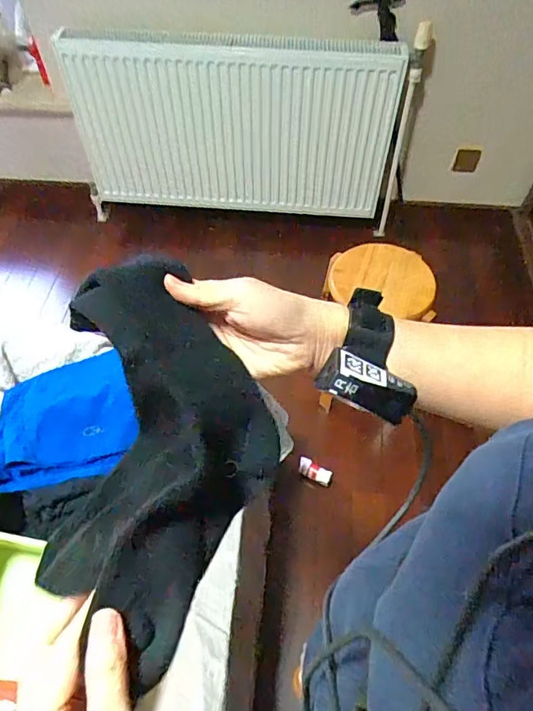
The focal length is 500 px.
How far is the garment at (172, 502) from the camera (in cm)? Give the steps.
Endpoints: (188, 274), (137, 697)
Physical span ~ 26.3 cm
Span in pixels = sqrt((188 - 137)**2 + (697 - 274)**2) = 426 px
Depth = focal length * physical span / span in pixels = 500 * 26.3 / 426 = 30.9 cm
